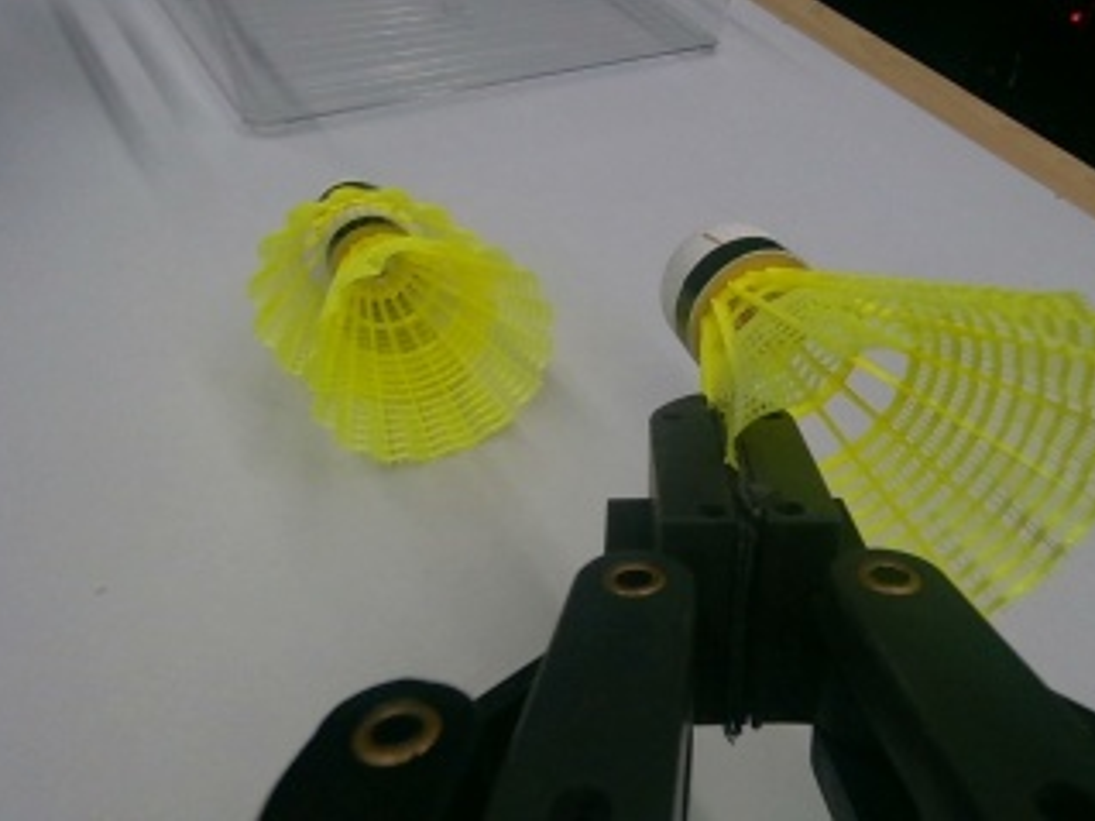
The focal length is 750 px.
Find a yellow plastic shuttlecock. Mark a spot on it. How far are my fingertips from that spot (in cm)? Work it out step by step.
Where the fingertips would meet: pixel (709, 466), depth ≈ 11.2 cm
Yellow plastic shuttlecock: pixel (403, 310), depth ≈ 22.8 cm
Ahead = object depth - fingertip depth = 22.8 - 11.2 = 11.6 cm
Right of the fingertips ≈ -8.4 cm
Down from the fingertips ≈ -3.9 cm
Distance = sqrt(ahead^2 + right^2 + down^2) = sqrt(11.6^2 + (-8.4)^2 + (-3.9)^2) = 14.8 cm
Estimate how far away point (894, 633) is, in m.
0.064
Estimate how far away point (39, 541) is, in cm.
17.6
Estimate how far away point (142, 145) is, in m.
0.276
